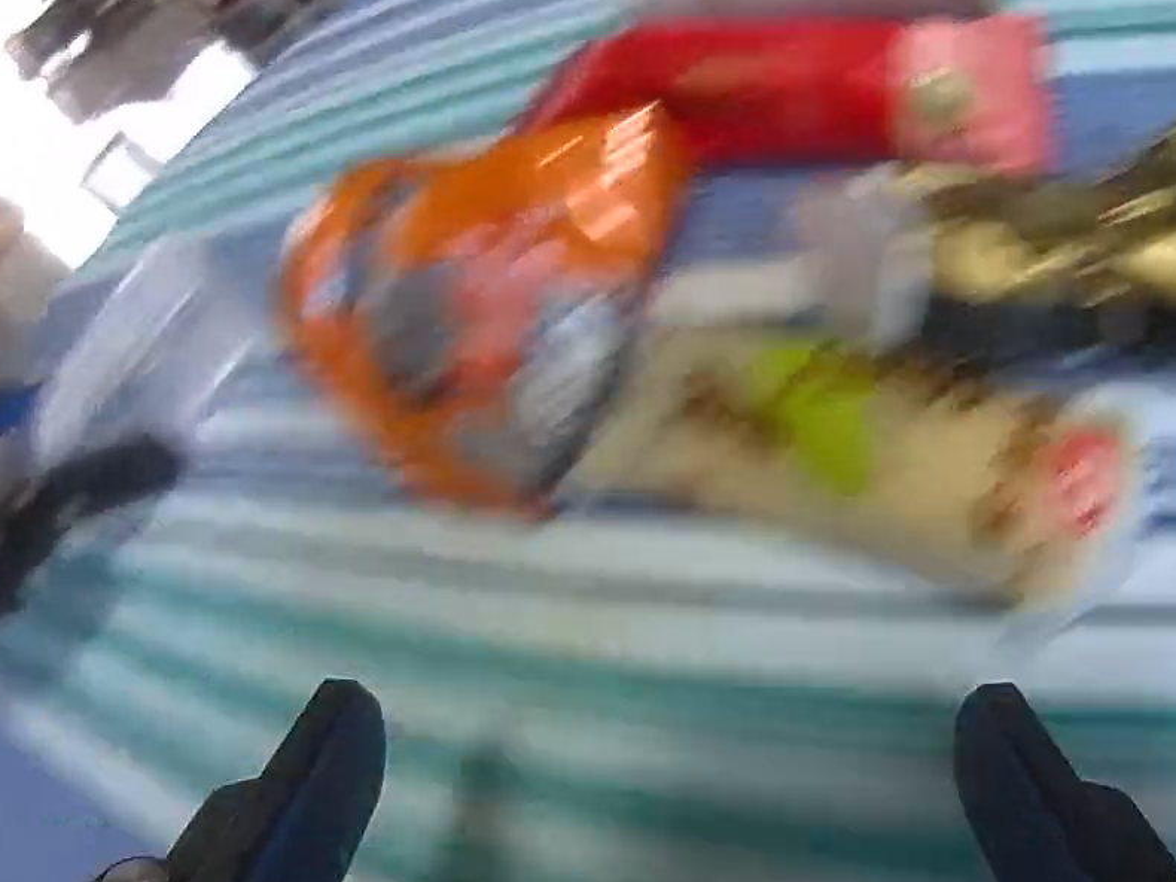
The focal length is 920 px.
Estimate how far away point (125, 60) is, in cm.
194.2
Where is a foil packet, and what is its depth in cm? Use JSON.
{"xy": [944, 473], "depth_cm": 13.0}
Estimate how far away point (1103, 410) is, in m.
0.14
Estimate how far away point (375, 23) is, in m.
0.38
